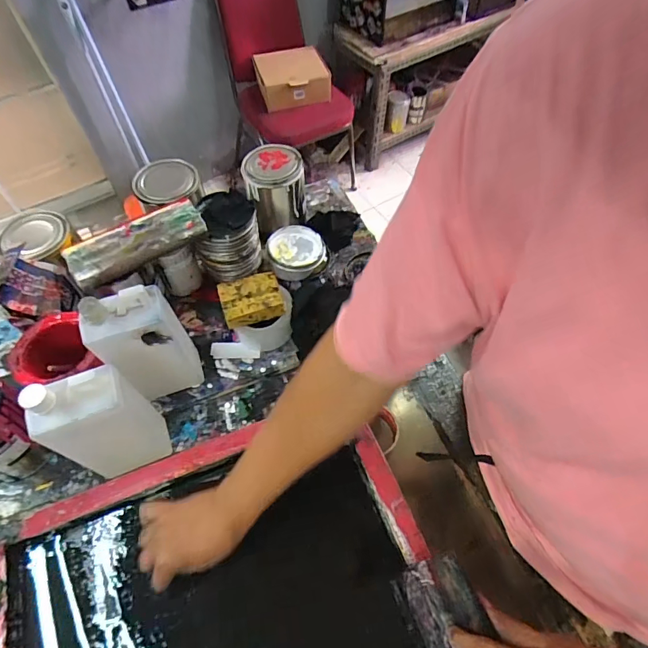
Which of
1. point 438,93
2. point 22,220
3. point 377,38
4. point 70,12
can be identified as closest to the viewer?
point 22,220

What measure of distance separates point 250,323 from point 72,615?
1.409 feet

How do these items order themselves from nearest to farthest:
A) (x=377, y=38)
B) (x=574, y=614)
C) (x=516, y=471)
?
(x=516, y=471) → (x=574, y=614) → (x=377, y=38)

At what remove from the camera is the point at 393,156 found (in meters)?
2.24

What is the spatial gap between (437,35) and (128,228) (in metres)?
2.00

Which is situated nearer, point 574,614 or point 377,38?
point 574,614

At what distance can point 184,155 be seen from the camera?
220.8 centimetres

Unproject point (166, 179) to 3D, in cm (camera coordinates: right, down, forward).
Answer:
(-27.0, -24.6, 72.3)

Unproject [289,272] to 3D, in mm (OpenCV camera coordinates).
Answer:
(-62, -92, 755)

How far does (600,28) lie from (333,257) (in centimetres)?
66.1

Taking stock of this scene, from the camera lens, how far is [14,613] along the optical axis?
501 mm

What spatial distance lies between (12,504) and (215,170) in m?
1.88

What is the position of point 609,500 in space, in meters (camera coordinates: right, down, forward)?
(0.186, 0.115, 0.276)

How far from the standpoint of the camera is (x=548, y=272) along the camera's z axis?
0.22 meters

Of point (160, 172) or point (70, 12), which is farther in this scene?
point (70, 12)

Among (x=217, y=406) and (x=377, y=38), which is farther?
(x=377, y=38)

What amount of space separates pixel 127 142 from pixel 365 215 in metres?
1.17

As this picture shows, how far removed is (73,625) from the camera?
51.0 centimetres

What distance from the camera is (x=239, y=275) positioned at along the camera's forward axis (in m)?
0.75

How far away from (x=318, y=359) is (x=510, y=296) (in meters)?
0.20

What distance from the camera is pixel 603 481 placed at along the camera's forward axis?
27.2cm

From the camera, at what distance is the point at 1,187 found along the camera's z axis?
1958 millimetres

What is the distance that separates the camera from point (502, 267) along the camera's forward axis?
23.8cm
